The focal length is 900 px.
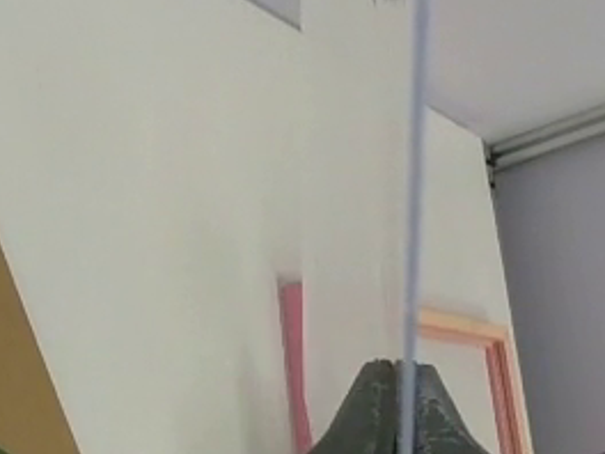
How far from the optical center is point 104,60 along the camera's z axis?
0.59 m

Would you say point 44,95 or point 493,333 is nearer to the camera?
point 44,95

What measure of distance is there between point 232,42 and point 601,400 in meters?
0.58

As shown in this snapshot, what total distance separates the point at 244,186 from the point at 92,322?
184 mm

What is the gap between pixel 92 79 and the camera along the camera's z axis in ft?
1.90

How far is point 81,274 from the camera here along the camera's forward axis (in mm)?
526

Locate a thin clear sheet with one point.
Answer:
[418, 60]

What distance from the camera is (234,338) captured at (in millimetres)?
612

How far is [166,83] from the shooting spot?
63.4 cm

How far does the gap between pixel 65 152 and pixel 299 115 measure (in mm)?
251

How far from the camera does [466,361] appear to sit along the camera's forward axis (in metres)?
0.85

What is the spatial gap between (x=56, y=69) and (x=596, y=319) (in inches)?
26.77

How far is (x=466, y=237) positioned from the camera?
3.084ft

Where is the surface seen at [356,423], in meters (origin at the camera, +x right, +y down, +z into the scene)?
(0.007, 0.025, 0.112)

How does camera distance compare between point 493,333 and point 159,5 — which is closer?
point 159,5

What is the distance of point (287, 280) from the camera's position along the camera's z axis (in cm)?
67.4

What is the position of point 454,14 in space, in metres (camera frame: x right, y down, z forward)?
(0.138, -0.190, 0.805)
